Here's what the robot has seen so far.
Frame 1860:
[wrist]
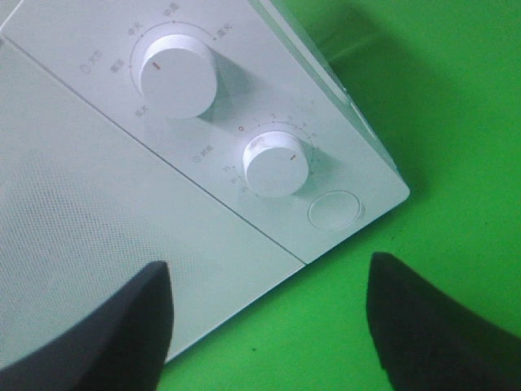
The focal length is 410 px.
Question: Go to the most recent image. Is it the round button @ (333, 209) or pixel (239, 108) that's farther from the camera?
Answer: the round button @ (333, 209)

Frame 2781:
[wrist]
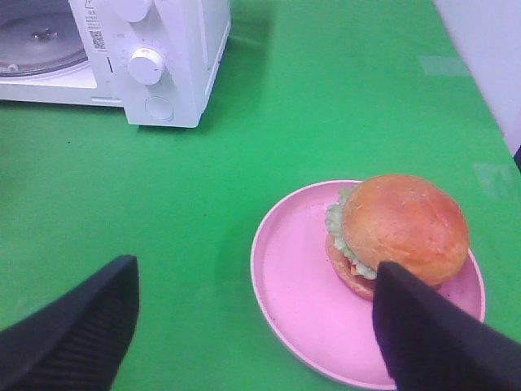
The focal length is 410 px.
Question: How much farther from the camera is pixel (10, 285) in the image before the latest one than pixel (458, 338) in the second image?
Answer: 18.9 centimetres

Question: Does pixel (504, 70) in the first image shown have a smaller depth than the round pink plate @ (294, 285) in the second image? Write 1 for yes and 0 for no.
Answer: 1

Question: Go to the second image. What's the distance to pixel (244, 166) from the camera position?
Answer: ~49.6 centimetres

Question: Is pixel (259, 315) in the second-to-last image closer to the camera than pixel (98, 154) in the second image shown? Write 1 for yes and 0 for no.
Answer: 1

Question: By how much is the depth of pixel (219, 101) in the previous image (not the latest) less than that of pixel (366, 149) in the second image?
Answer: 29.8 centimetres

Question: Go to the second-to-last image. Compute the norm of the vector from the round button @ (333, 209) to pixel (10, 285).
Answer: ~21.8 centimetres

